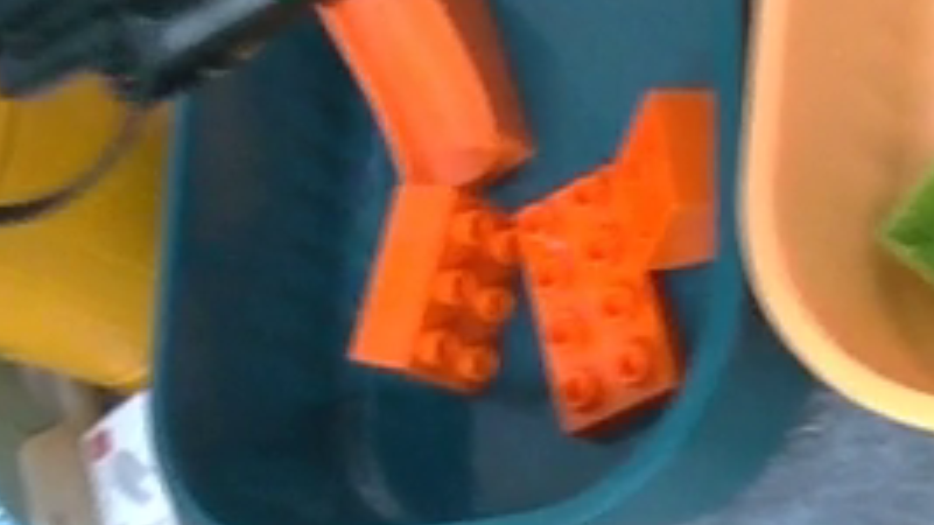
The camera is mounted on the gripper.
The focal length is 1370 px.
From the camera's view, which side of the orange brick seen at (599, 309) should I push, left or right, to slide it away from the orange lego seen at (439, 302)? left
To list the orange brick seen at (599, 309) ahead of the orange lego seen at (439, 302) when naming things across the image from one edge to the other, which edge, right or left, do you begin at? right
